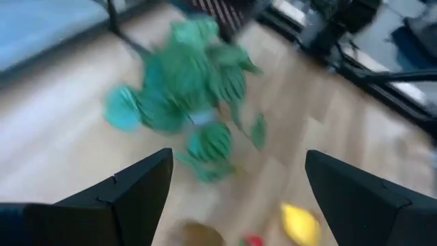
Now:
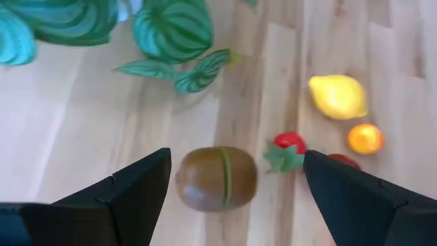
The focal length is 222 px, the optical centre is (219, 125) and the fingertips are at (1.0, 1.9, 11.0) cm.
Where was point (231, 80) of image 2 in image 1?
[232, 185]
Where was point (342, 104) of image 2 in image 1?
[302, 234]
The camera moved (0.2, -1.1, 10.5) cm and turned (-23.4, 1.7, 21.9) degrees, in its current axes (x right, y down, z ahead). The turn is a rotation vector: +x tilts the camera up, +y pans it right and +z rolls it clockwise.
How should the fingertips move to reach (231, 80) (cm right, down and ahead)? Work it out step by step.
Same point in image 1: (232, 185)
Lens distortion: small
Without the rotation = (232, 185) rotated by (23.4, -1.7, -21.9) degrees = (229, 87)
Disparity in y = 87 − 80 = 7 px, too small to triangulate
Depth ≈ 23.0 cm
Right of the camera = (x − centre x) × depth ÷ focal length = (231 − 219) × 23.0 ÷ 222 = 1.2 cm
Down from the camera = (y − centre y) × depth ÷ focal length = (80 − 125) × 23.0 ÷ 222 = -4.7 cm
Offset = (right, down, depth) − fingertips = (1.2, -4.7, 23.0) − (1.0, 1.9, 11.0) = (0.2, -6.6, 12.0) cm
If I closed now, would that point be between the fingertips? no
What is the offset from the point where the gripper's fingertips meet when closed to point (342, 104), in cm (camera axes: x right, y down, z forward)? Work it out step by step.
Same point in image 1: (302, 234)
Lens distortion: small
Without the rotation = (302, 234) rotated by (23.4, -1.7, -21.9) degrees = (304, 104)
Disparity in x = 304 − 342 = -38 px
Pixels from centre = 304 − 219 = 85 px
Depth = (focal length × move right − pixels from centre × move ahead) ÷ disparity = (222 × 0.2 − 85 × 10.5) ÷ (-38) = (44.4 − 892.5) ÷ (-38) = -848.1 ÷ (-38) = 22.3 cm
Right of the camera = (x − centre x) × depth ÷ focal length = (342 − 219) × 22.3 ÷ 222 = 12.4 cm
Down from the camera = (y − centre y) × depth ÷ focal length = (104 − 125) × 22.3 ÷ 222 = -2.1 cm
Offset = (right, down, depth) − fingertips = (12.4, -2.1, 22.3) − (1.0, 1.9, 11.0) = (11.4, -4.0, 11.3) cm
If I closed now, would that point be between the fingertips? no
